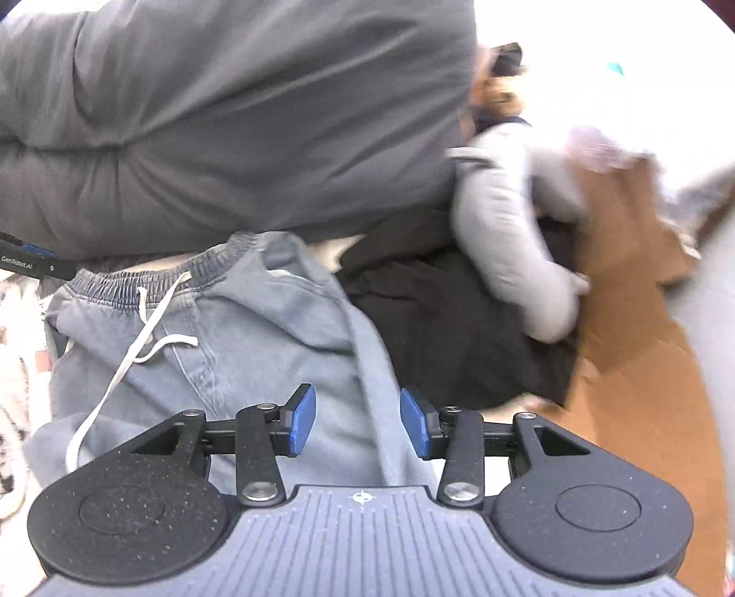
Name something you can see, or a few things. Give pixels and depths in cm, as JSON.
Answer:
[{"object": "black garment", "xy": [441, 322], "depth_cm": 37.4}, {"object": "blue drawstring trousers", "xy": [257, 331], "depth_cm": 39.1}, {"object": "brown cardboard", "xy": [634, 294], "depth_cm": 38.2}]

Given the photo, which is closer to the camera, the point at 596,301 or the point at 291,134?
the point at 291,134

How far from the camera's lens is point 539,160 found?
0.388m

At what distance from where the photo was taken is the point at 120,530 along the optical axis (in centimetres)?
3.8

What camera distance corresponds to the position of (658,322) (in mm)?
345

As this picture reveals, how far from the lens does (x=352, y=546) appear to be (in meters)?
0.045

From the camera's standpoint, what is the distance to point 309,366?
38.0cm

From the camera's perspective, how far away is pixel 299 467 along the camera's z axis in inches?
13.21

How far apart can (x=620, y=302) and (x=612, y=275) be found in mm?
43

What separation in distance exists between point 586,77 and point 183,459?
59.3 cm

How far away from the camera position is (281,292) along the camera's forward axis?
401 millimetres

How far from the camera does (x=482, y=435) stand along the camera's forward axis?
0.081 metres

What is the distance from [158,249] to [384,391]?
0.375 meters

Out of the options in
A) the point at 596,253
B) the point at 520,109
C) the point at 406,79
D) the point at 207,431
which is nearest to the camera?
the point at 207,431

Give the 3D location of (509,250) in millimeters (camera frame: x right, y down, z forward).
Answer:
(156, -67, 343)

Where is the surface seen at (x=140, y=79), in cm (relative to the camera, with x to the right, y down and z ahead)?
(-25.3, -26.5, 25.8)

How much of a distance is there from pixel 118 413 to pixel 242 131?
0.360 metres

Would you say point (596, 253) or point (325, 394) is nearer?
point (325, 394)
